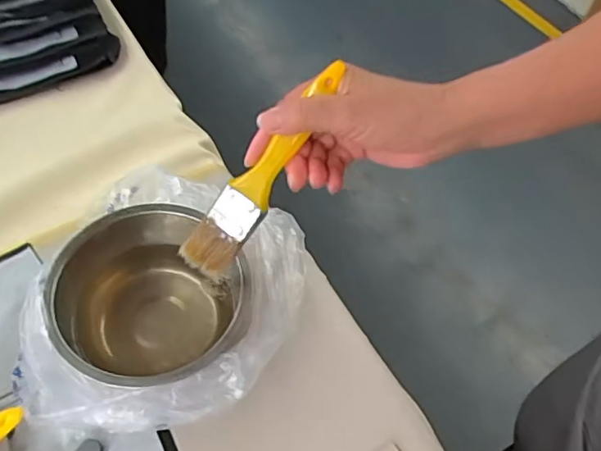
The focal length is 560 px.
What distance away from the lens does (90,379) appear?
38.1 cm

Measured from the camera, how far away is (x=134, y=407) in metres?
0.387

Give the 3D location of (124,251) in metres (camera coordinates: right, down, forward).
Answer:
(-0.149, 0.022, 0.470)

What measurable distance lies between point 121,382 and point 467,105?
0.298 metres

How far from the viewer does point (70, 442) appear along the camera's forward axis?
41.6 centimetres

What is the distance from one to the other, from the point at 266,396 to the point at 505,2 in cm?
211.0

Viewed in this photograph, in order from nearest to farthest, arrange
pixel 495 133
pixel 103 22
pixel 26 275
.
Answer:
pixel 495 133 < pixel 26 275 < pixel 103 22

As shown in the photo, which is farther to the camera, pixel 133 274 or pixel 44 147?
pixel 44 147

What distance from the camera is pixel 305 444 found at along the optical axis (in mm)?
425

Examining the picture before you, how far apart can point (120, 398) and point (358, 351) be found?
0.661 feet

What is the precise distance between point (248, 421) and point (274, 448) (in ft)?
0.093

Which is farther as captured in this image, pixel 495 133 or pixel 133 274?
pixel 133 274

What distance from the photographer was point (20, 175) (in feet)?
1.838

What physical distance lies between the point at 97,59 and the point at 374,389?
1.534ft

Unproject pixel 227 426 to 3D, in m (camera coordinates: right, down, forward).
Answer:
(-0.056, 0.154, 0.427)

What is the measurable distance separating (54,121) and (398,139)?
39.5 cm

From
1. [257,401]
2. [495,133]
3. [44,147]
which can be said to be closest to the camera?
[495,133]

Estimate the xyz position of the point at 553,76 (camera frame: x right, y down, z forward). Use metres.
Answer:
(0.165, -0.096, 0.361)

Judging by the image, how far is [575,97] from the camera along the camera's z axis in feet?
1.197

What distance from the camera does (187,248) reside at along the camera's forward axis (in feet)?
1.361

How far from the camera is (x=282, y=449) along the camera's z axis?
1.386 feet

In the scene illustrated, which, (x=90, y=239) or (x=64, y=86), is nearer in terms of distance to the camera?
(x=90, y=239)

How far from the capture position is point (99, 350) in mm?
439
